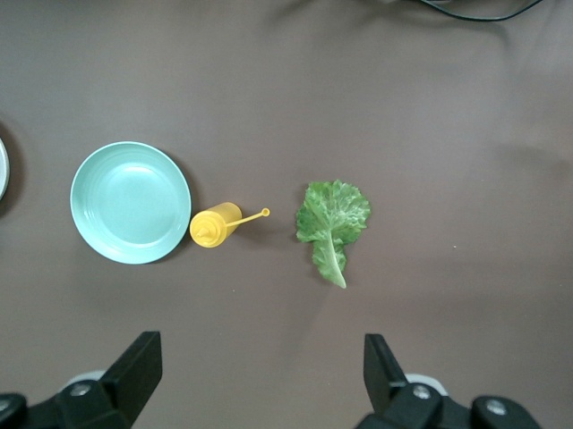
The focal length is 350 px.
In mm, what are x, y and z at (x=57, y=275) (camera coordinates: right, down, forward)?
(-405, 105, 603)

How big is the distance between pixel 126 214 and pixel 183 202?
104 mm

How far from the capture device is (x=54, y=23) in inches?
21.72

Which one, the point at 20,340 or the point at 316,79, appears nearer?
the point at 316,79

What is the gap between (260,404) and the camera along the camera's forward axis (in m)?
0.622

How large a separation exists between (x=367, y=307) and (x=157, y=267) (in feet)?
1.210

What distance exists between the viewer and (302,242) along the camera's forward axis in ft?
1.919

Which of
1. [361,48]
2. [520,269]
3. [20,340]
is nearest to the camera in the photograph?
[361,48]

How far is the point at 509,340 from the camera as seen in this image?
1.958 ft

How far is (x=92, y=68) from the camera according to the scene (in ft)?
1.832

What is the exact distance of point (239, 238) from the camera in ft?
1.924

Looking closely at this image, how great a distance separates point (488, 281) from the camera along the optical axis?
0.585 meters

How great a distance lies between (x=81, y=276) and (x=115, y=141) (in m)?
0.243

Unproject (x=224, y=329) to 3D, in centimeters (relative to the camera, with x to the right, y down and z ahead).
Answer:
(-11.3, 19.9, 60.7)

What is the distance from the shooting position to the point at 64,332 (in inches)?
24.21

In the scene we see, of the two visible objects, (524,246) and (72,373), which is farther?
(72,373)

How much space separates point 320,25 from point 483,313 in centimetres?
55.1

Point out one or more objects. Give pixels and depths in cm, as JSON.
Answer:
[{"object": "bottle", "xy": [216, 226], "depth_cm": 43.5}, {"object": "mint plate", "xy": [131, 202], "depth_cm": 57.7}, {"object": "lettuce", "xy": [333, 219], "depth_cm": 56.0}]
